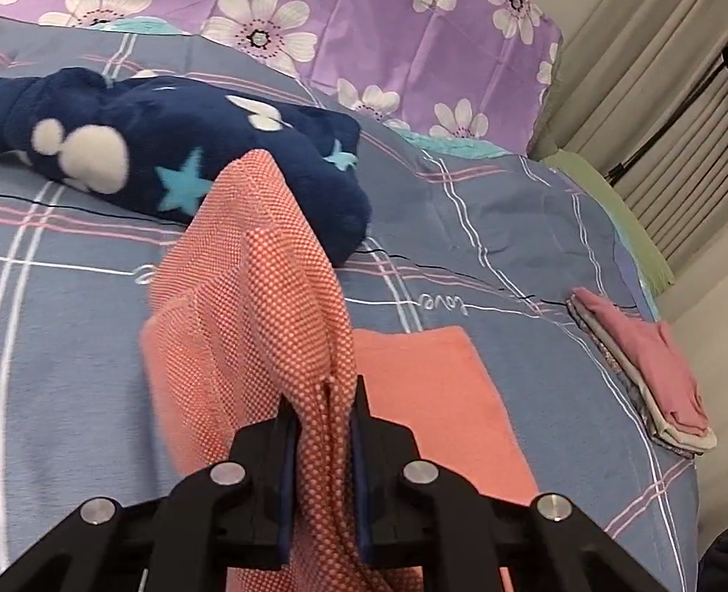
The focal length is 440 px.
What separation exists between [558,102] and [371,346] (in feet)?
4.856

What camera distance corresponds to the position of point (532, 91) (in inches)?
46.14

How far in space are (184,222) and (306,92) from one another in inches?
16.18

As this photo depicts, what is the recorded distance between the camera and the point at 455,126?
1086mm

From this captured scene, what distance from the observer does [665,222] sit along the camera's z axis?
1.086 meters

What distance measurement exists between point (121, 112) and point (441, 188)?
617mm

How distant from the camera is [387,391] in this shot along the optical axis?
0.312m

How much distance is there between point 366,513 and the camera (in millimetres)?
71

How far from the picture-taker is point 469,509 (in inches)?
2.72

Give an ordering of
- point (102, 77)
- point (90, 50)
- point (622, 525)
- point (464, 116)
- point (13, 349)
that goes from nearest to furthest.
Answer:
point (13, 349) < point (102, 77) < point (622, 525) < point (90, 50) < point (464, 116)

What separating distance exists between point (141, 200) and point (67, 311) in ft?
0.405

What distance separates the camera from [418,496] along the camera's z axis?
0.243ft

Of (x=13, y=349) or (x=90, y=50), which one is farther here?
(x=90, y=50)

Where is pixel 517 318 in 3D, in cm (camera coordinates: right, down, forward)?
(18.4, 2.8, 49.8)

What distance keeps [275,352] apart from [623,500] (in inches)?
18.18

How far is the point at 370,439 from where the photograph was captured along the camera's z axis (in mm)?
91

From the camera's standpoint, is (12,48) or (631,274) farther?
(631,274)

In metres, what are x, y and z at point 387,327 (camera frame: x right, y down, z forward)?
(0.019, 0.026, 0.361)

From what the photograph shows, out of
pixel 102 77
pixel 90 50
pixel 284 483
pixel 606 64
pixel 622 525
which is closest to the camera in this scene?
pixel 284 483

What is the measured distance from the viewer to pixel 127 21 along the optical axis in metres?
0.552

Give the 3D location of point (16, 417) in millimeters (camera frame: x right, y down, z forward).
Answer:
(-176, 66, 165)

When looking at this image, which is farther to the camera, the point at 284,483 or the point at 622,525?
the point at 622,525

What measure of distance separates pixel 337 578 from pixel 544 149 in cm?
158.7
